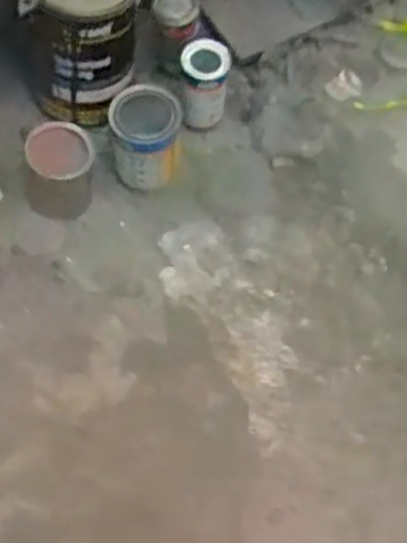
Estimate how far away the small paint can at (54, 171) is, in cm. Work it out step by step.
Edges: (59, 121), (59, 220)
Actual span ~ 14.8 cm
Apparent span = 220 - 121 = 99 px
Focal length ~ 710 px
Depth = focal length * actual span / apparent span = 710 * 14.8 / 99 = 106.1 cm
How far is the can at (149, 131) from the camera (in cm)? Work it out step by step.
Edges: (144, 83), (144, 191)
Actual span ~ 16.4 cm
Apparent span = 191 - 83 = 108 px
Depth = focal length * actual span / apparent span = 710 * 16.4 / 108 = 107.8 cm
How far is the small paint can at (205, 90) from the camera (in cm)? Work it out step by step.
Edges: (205, 37), (205, 130)
Actual span ~ 15.0 cm
Apparent span = 130 - 37 = 93 px
Depth = focal length * actual span / apparent span = 710 * 15.0 / 93 = 114.5 cm
